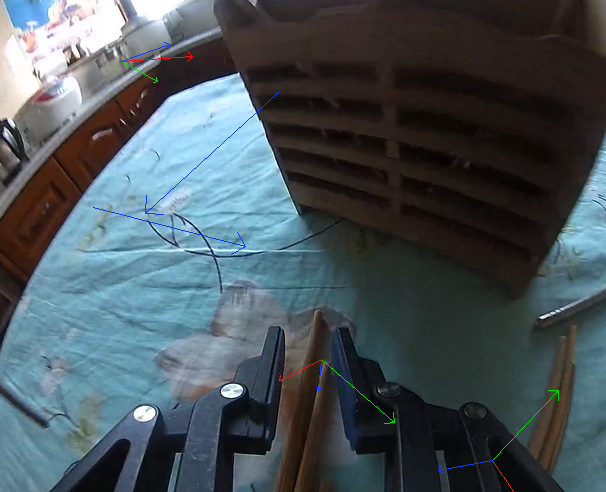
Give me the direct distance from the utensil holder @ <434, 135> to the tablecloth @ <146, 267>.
Around 191mm, point to point.
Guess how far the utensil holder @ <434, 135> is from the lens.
About 87mm.
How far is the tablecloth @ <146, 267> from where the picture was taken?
It's about 185mm away.
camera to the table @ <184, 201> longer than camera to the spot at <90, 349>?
yes
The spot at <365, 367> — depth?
Close to 87mm.
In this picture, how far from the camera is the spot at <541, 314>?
It's roughly 102mm from the lens.
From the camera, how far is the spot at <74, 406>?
That's 126mm.
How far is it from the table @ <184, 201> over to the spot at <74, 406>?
~180mm
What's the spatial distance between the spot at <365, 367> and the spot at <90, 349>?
That's roughly 183mm.
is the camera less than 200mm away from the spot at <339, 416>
yes
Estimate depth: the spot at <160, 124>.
Around 382mm.
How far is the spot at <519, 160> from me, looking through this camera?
71mm.
